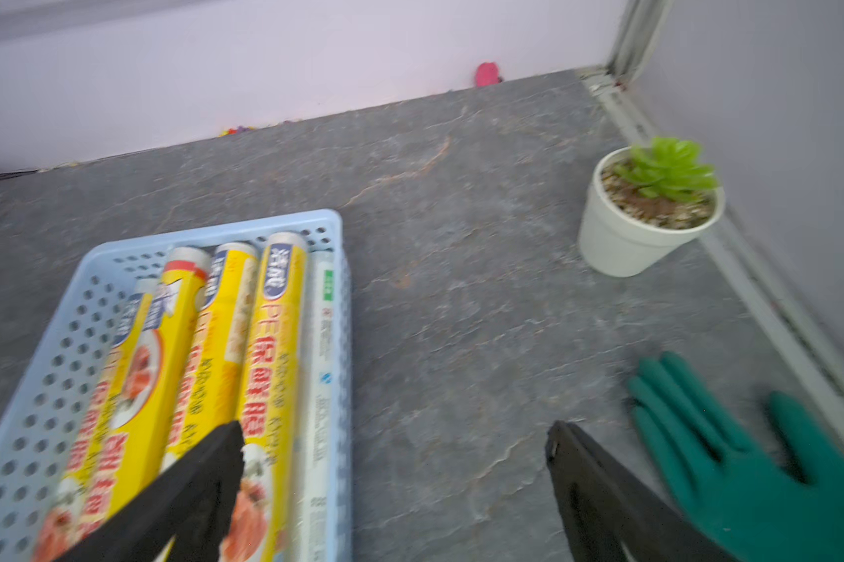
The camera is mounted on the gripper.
To line the gripper up with the green glove, it needs to move 9.7 inches right.
To line the gripper up with the small succulent pot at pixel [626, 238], it needs to move 7.8 inches right.
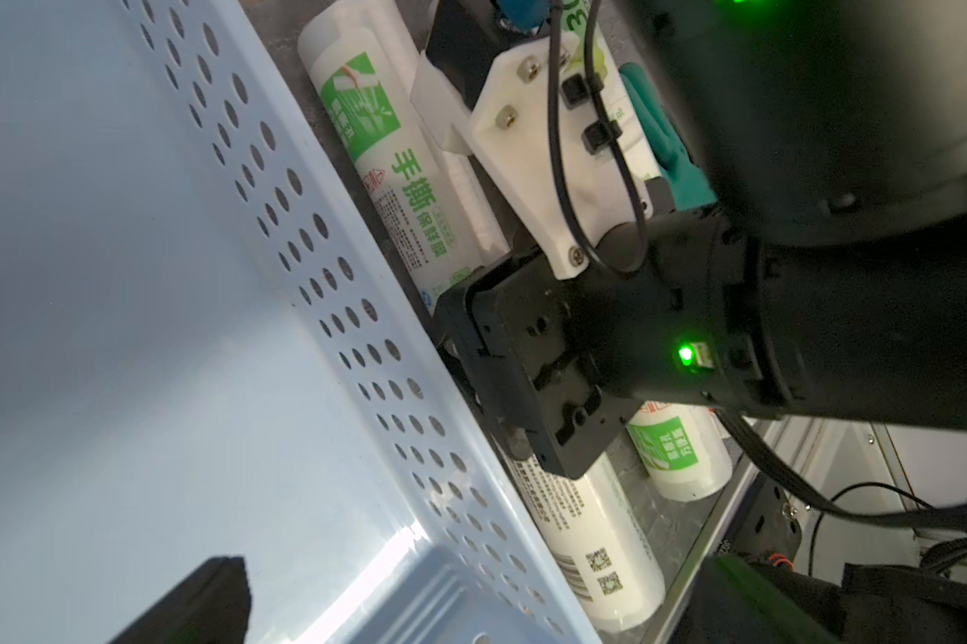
To line the gripper up with the light-blue basket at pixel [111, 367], it needs to move 5.0 inches left.
